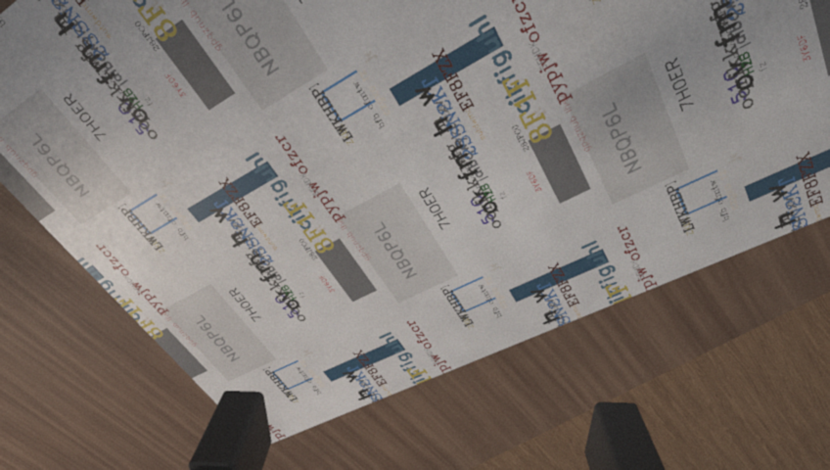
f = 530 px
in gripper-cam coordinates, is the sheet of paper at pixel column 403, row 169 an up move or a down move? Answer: up
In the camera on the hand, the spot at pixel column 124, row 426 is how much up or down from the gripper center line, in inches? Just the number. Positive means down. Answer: 5
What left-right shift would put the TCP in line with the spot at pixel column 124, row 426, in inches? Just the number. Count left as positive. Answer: 6
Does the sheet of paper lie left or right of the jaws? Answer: left
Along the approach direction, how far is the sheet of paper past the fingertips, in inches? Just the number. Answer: 4
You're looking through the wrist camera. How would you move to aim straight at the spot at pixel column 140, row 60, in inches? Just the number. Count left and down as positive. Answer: 4, -3
